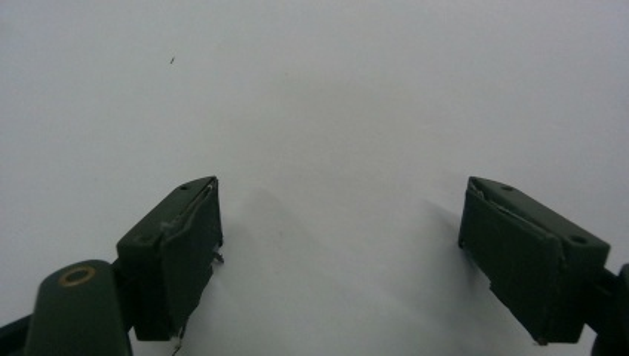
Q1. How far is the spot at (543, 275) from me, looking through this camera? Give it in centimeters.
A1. 6.1 centimeters

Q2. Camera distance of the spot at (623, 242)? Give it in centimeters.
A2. 10.4 centimeters

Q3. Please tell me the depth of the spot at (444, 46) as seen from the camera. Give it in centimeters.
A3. 15.0 centimeters

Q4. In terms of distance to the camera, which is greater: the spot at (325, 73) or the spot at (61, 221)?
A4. the spot at (325, 73)

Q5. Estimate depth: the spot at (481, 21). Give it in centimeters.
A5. 15.9 centimeters

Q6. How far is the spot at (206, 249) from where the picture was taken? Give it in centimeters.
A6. 8.0 centimeters

